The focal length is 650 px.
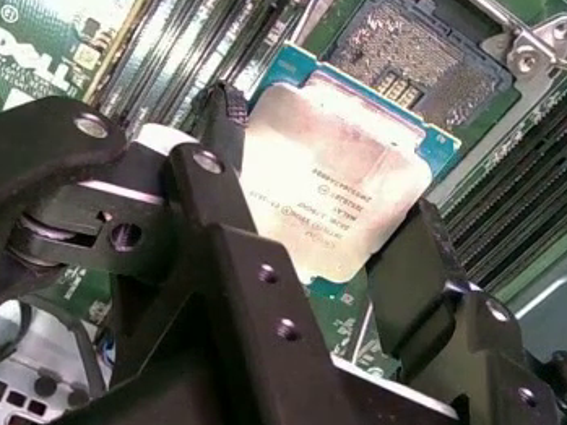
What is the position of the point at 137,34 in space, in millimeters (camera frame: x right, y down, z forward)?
(-44, -53, 192)

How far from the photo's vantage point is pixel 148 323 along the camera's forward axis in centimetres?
10.3

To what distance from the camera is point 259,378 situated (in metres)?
0.07

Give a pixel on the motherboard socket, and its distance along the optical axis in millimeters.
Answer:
(418,51), 194 millimeters

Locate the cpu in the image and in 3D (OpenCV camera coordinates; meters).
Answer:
(345, 190), at (0.014, -0.005, 0.149)

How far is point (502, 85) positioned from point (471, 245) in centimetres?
6.1

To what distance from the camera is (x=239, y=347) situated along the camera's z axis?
0.08 meters

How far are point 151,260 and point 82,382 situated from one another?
21.6cm

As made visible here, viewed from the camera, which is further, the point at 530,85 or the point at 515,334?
the point at 530,85

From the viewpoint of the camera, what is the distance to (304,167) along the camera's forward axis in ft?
0.48

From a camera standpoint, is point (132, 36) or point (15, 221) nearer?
point (15, 221)

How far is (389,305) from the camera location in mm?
148

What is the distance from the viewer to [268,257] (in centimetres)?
9.3

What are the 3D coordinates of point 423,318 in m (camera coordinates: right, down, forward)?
(0.029, 0.022, 0.135)

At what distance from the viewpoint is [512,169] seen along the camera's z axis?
214 millimetres

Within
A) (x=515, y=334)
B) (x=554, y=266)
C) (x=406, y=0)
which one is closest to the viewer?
(x=515, y=334)

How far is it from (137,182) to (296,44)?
0.10 meters

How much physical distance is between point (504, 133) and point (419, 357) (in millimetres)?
107

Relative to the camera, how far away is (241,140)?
0.13 m
